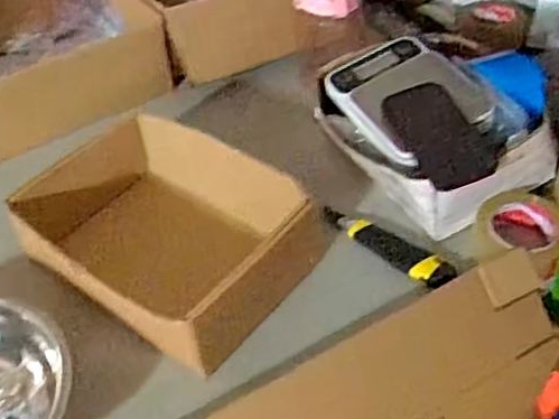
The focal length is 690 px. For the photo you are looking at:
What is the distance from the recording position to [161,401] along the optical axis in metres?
0.717

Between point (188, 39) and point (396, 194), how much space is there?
1.392 ft

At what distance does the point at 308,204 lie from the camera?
0.766m

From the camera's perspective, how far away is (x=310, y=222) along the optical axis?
78.5 cm

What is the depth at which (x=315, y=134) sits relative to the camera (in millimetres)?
1127

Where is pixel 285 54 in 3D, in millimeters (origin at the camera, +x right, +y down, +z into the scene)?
(9, -248, 1105)

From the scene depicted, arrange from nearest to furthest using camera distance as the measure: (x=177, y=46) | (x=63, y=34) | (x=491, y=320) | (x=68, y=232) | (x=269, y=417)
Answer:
(x=269, y=417)
(x=491, y=320)
(x=68, y=232)
(x=177, y=46)
(x=63, y=34)

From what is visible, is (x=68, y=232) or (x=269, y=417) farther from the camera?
(x=68, y=232)

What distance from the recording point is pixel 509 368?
0.793 meters

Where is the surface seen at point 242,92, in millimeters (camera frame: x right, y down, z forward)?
(-59, -188, 1108)

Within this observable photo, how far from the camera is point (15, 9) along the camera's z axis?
112.6 cm

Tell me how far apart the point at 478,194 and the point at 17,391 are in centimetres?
55.8

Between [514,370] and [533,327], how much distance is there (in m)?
0.054

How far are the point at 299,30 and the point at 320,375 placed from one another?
61.8 cm

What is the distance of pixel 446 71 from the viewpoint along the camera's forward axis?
2.962 ft

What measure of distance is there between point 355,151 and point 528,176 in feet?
0.711

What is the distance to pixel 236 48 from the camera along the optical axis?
1.091m

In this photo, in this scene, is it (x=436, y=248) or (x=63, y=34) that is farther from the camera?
(x=63, y=34)

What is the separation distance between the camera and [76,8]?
1181 millimetres

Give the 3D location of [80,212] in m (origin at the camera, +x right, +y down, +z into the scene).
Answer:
(-0.257, 0.004, 0.895)

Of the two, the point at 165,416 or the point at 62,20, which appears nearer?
the point at 165,416

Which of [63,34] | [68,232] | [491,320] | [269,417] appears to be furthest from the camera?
[63,34]
